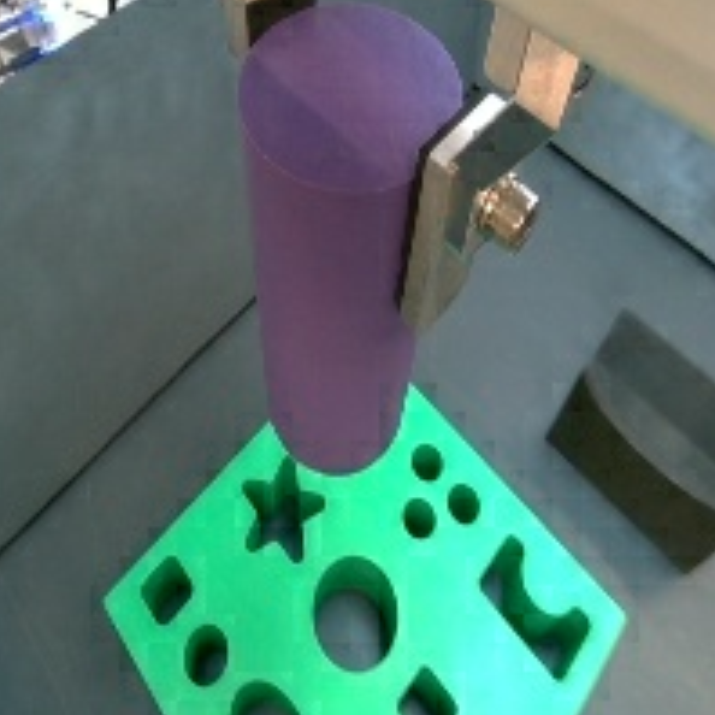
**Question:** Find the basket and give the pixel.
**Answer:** no basket in this image

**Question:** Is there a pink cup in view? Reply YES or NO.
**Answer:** NO

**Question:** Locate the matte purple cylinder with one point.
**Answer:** [341, 207]

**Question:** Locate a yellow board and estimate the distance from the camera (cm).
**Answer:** not in frame

